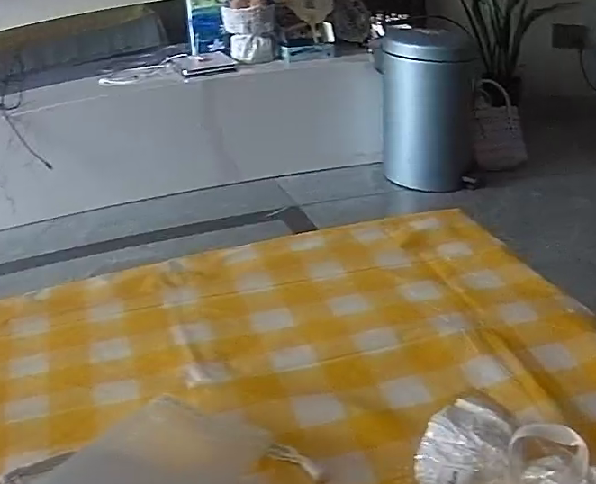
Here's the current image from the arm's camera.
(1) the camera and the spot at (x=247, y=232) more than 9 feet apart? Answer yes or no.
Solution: no
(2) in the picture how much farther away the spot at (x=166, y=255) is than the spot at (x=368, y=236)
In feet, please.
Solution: 2.7
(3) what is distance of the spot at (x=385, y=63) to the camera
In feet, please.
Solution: 5.5
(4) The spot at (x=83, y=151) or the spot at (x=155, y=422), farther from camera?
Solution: spot at (x=83, y=151)
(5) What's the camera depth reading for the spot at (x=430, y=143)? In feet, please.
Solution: 5.5
